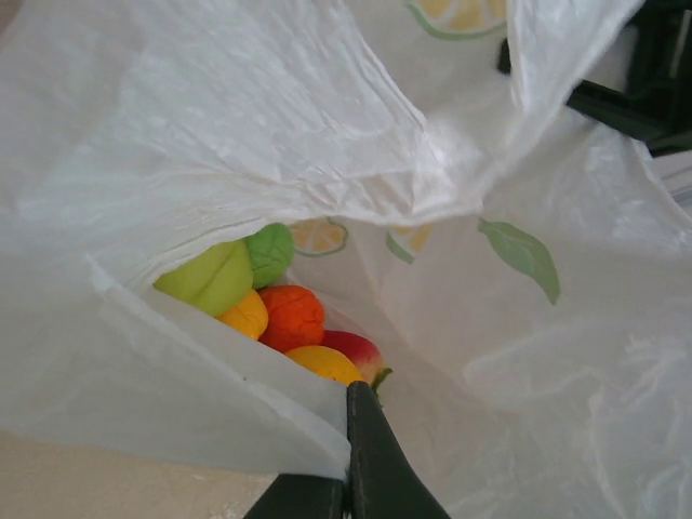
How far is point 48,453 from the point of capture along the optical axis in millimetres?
221
